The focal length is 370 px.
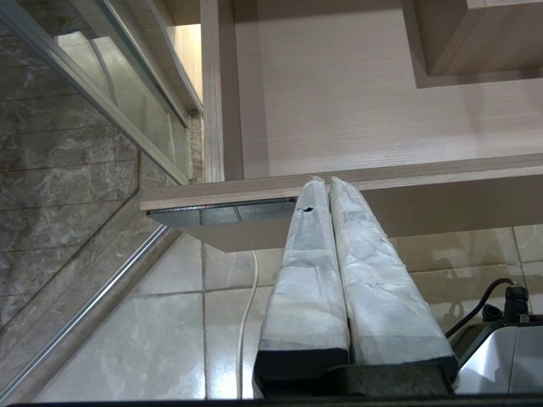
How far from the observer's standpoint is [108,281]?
2.012ft

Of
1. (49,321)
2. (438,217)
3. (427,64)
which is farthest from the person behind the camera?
(49,321)

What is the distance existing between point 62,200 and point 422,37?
2.131 ft

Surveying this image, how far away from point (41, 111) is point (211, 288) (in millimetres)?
487

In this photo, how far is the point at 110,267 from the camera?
629 mm

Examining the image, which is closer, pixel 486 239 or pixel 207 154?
pixel 207 154

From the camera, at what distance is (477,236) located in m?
0.64

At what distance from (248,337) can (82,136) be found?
49.2 centimetres

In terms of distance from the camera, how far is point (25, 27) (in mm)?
283

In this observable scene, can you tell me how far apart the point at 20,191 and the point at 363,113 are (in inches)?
24.70

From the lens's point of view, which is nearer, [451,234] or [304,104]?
[304,104]

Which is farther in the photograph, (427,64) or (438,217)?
(427,64)

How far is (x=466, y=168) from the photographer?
0.763ft

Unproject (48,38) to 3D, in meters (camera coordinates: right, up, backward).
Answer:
(-0.179, 0.133, -0.304)

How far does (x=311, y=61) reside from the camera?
0.48 metres

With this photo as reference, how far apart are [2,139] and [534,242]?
1.02m

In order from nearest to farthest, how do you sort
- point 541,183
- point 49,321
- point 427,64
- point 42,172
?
point 541,183, point 427,64, point 49,321, point 42,172

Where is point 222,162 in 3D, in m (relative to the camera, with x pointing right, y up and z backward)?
(-0.043, 0.035, -0.318)

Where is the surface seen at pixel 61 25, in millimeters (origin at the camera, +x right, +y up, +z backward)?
(-185, 157, -334)

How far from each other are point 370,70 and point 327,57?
0.192 ft

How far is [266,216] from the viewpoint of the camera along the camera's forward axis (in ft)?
0.84

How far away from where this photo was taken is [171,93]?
0.62 metres

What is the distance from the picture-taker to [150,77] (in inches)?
21.33
